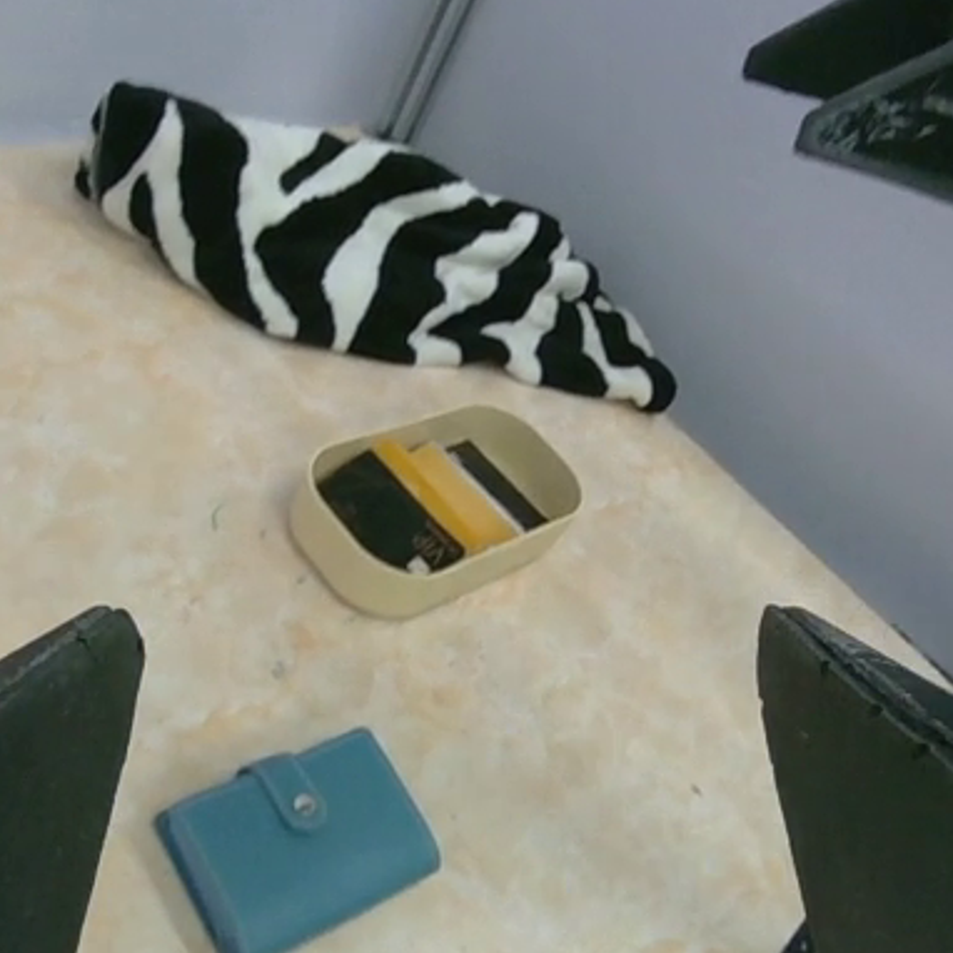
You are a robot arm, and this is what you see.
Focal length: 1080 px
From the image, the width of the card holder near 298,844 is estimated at 10.5 centimeters.
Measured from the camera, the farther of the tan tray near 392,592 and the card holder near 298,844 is the tan tray.
